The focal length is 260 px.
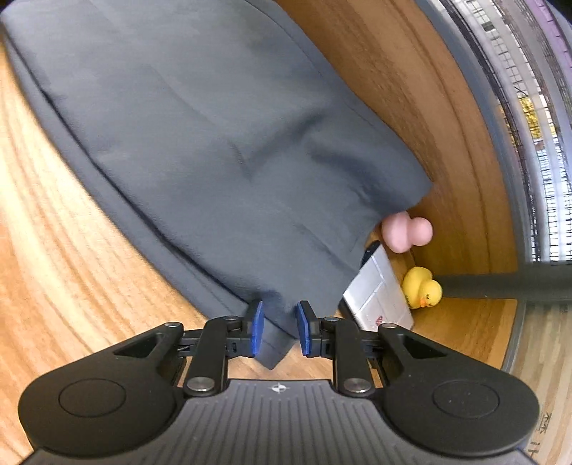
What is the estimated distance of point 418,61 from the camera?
0.144 metres

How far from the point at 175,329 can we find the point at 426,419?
0.081 meters

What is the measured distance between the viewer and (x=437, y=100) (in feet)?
0.515

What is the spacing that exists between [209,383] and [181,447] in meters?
0.021

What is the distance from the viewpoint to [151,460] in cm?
3.2

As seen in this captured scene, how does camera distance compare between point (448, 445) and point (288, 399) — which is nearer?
point (448, 445)

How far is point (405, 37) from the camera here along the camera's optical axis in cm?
13.6

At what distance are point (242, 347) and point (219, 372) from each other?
31mm

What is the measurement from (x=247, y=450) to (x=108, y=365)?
43 millimetres

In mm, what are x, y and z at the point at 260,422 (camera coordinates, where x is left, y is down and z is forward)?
(3, 34, 44)

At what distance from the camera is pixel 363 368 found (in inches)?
2.46

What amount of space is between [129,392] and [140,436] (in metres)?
0.014

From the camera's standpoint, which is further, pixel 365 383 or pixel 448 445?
pixel 365 383

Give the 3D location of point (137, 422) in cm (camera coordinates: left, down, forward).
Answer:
(2.7, 3.4, 3.8)

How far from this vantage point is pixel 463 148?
0.167 meters

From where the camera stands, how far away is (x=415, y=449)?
0.108ft

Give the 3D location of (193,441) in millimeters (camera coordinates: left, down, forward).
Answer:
(15, 35, 37)

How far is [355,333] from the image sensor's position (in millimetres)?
85

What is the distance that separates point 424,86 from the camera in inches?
6.14

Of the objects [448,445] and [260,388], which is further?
[260,388]
